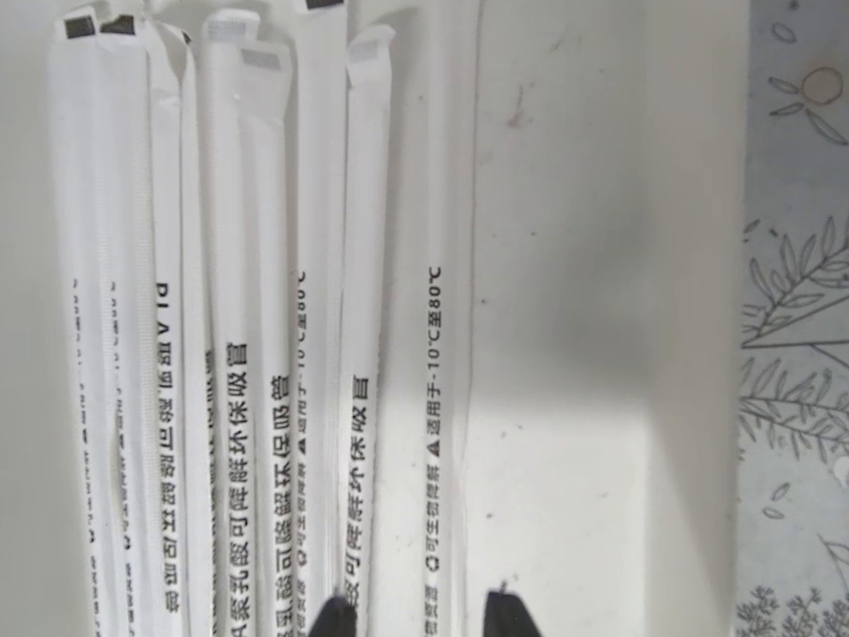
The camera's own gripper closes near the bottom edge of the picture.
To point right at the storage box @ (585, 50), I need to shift 1.5 inches right and 3.0 inches up.
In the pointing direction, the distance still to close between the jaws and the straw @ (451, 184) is 3.2 inches.
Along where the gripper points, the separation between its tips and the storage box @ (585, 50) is 3.4 inches.
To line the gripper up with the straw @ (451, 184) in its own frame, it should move 0.3 inches right and 1.8 inches up.
